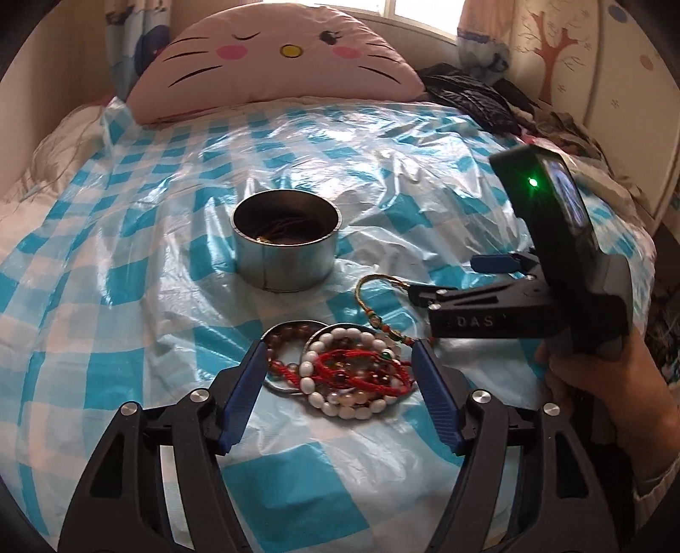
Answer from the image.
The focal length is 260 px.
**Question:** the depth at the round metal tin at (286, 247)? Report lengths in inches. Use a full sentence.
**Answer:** The range from the camera to the round metal tin at (286, 247) is 7.6 inches.

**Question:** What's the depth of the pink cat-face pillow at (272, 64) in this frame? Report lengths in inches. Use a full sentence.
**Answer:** From the viewpoint of this photo, the pink cat-face pillow at (272, 64) is 24.6 inches away.

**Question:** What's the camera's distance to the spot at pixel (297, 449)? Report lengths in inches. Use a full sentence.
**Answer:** From the lens, the spot at pixel (297, 449) is about 4.3 inches away.

